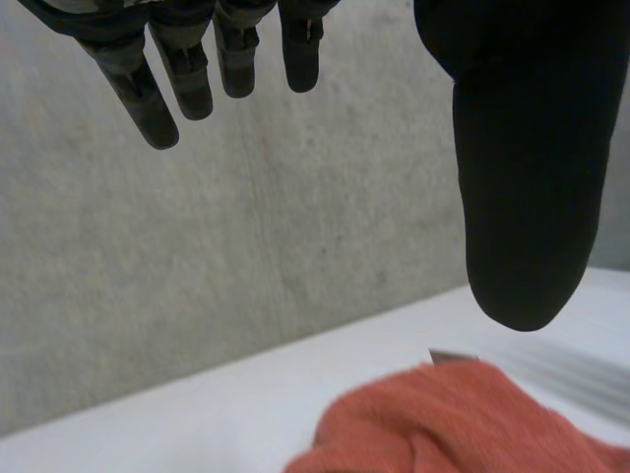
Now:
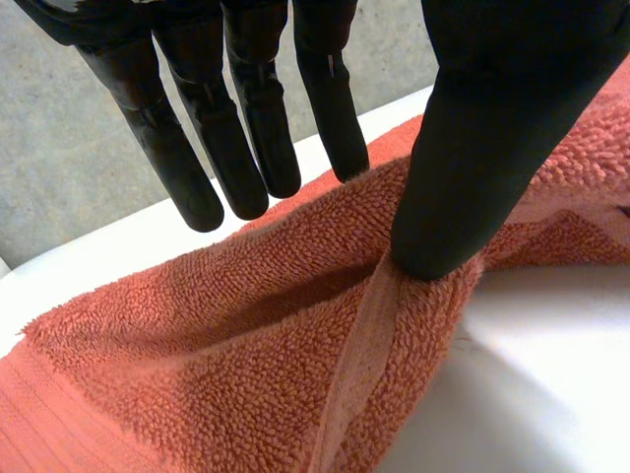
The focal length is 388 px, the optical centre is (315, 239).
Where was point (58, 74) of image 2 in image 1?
[29, 277]
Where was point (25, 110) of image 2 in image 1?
out of view
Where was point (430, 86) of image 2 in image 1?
[376, 316]
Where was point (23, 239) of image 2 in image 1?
out of view
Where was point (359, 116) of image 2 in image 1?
[311, 338]
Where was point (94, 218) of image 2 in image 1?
[13, 421]
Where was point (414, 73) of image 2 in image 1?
[363, 304]
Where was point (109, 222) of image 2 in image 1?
[31, 426]
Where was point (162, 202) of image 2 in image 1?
[99, 410]
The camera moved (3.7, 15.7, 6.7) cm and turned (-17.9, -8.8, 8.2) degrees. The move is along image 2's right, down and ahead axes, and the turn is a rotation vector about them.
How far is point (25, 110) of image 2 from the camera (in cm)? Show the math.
Match in image 1: out of view, so can't triangulate
Depth ≈ 54.0 cm
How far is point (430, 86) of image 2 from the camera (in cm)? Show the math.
Match in image 1: (376, 316)
Lens distortion: small
With the camera's turn undone = (376, 316) rotated by (17.9, 8.8, -8.2) degrees = (440, 180)
Parallax in y = 180 - 86 = 94 px
Pixels from centre = 180 - 239 = -59 px
Depth = (focal length * move down - pixels from centre * move ahead) / parallax = (388 * 15.7 - (-59) * 6.7) / 94 = (6091.6 - (-395.3)) / 94 = 6486.9 / 94 = 69.0 cm
